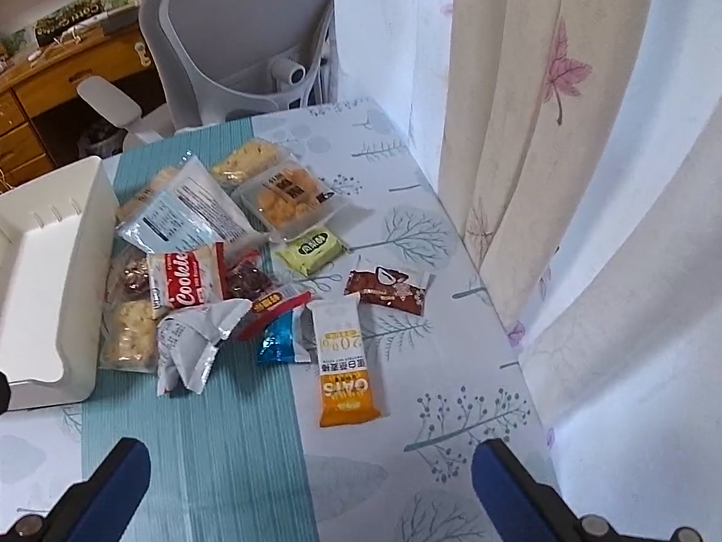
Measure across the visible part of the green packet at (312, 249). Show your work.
Physical span ≈ 6.2 cm
Edge pixels: (288, 265), (335, 235)
Apparent span = √((335 - 288)² + (265 - 235)²) = 56 px
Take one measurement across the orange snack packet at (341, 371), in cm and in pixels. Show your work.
Physical span ≈ 12.0 cm
Edge pixels: (328, 299), (351, 423)
Apparent span = √((351 - 328)² + (423 - 299)²) = 126 px
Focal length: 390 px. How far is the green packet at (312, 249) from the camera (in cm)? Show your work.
Distance from the camera = focal length · physical span / apparent span = 390 · 6.2 / 56 = 43.2 cm
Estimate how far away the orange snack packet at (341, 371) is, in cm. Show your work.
Distance from the camera = focal length · physical span / apparent span = 390 · 12.0 / 126 = 37.1 cm
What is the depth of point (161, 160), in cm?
54.4
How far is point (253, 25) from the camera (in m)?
0.555
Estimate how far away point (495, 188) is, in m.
0.320
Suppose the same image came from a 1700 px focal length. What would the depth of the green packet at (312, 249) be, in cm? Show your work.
Distance from the camera = focal length · physical span / apparent span = 1700 · 6.2 / 56 = 188.2 cm
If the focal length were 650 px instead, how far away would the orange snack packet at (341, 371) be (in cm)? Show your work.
Distance from the camera = focal length · physical span / apparent span = 650 · 12.0 / 126 = 61.9 cm
